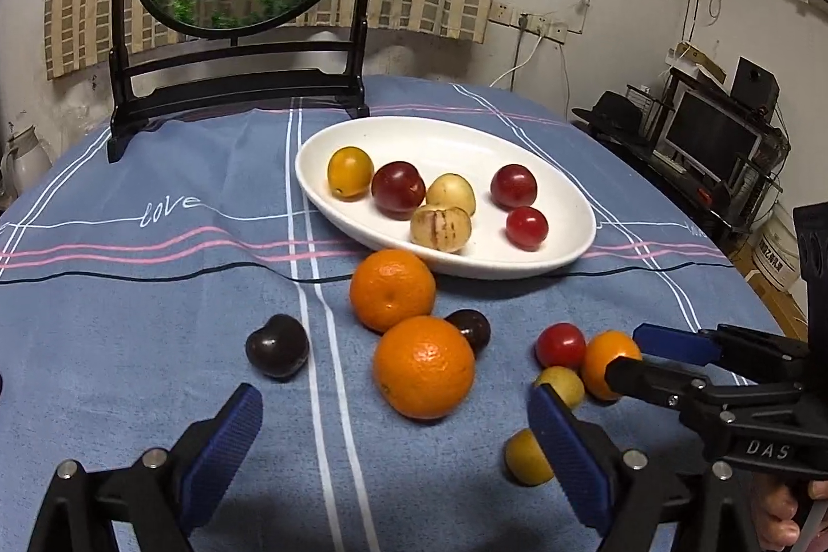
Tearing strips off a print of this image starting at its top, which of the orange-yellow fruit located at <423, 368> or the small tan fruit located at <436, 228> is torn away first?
the small tan fruit

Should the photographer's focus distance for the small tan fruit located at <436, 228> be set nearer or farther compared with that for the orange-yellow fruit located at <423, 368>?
farther

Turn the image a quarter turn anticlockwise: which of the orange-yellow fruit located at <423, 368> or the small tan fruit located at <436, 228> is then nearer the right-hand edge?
the orange-yellow fruit

